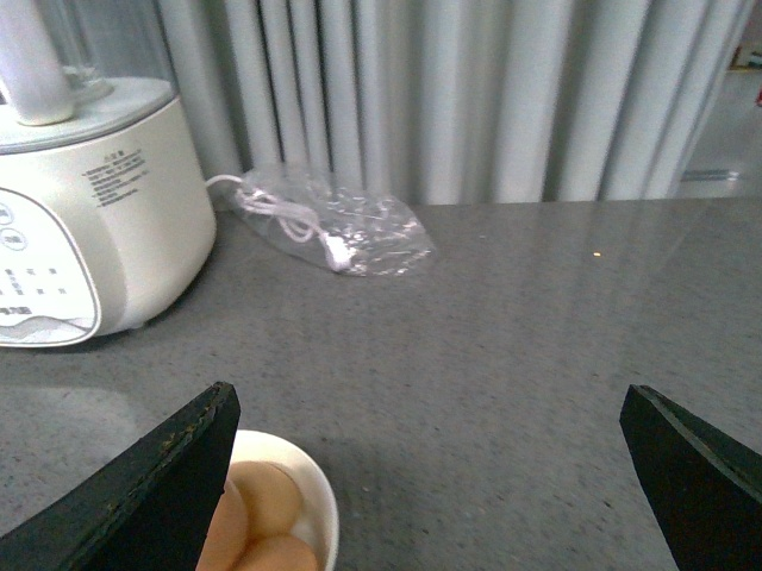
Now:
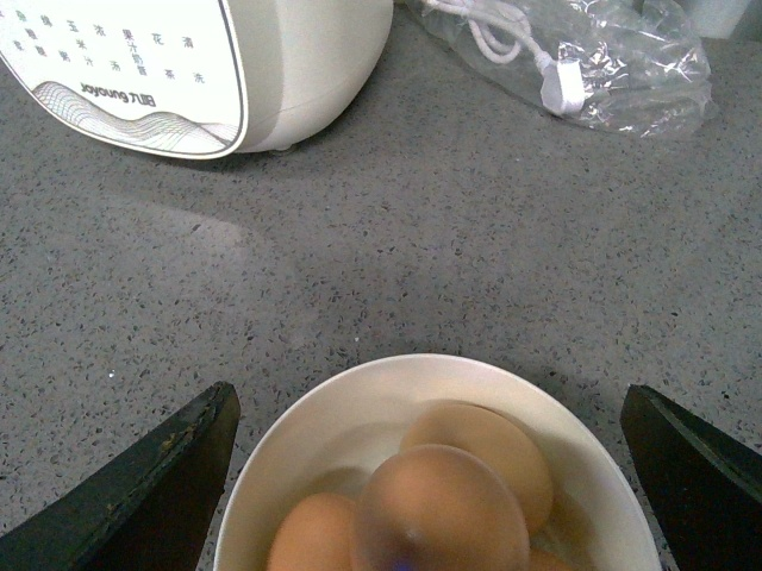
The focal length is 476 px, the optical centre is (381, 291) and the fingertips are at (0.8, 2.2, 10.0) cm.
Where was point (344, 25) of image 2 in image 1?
[169, 238]
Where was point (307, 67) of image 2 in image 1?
[143, 270]
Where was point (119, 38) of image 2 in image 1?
[3, 275]
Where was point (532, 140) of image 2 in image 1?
[321, 291]
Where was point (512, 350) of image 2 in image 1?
[297, 431]
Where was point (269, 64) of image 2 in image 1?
[113, 274]
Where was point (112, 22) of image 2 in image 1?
out of view
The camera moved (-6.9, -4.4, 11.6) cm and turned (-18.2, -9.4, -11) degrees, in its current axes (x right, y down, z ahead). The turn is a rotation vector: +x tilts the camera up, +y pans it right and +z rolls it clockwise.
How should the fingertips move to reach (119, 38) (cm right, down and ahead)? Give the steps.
Match in image 1: (3, 275)
Lens distortion: small, but the point shifts too little to triangulate reliably
Estimated depth ≈ 21.5 cm
Right of the camera ≈ -12.0 cm
Down from the camera ≈ -11.6 cm
Offset = (right, down, depth) − fingertips = (-12.0, -11.6, 21.5) − (0.8, 2.2, 10.0) = (-12.8, -13.8, 11.5) cm
If I closed now, would that point be between the fingertips? no
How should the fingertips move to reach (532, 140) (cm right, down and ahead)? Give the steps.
Match in image 1: (321, 291)
Lens distortion: small
Corrected for the turn = (321, 291) rotated by (18.2, 9.4, 11) degrees = (415, 131)
Disparity in x = 415 − 532 = -117 px
Pixels from centre = 415 − 381 = 34 px
Depth = (focal length × move right − pixels from centre × move ahead) ÷ disparity = (476 × (-6.9) − 34 × 11.6) ÷ (-117) = (-3284.4 − 394.4) ÷ (-117) = -3678.8 ÷ (-117) = 31.4 cm
Right of the camera = (x − centre x) × depth ÷ focal length = (532 − 381) × 31.4 ÷ 476 = 10.0 cm
Down from the camera = (y − centre y) × depth ÷ focal length = (140 − 291) × 31.4 ÷ 476 = -10.0 cm
Offset = (right, down, depth) − fingertips = (10.0, -10.0, 31.4) − (0.8, 2.2, 10.0) = (9.2, -12.2, 21.4) cm
If I closed now, would that point be between the fingertips? no
